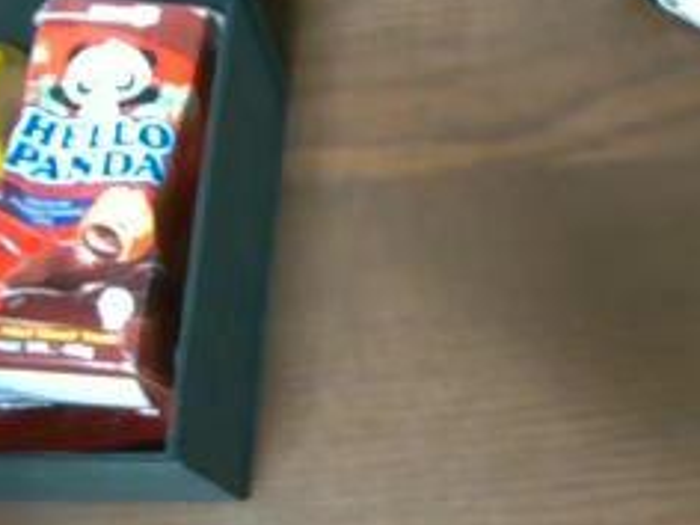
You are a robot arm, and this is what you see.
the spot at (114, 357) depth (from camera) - 30.1 cm.
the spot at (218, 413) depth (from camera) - 33.4 cm.
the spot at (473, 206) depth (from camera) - 39.8 cm.
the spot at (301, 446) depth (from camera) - 37.0 cm.
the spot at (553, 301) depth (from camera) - 37.7 cm.
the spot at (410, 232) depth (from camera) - 39.8 cm.
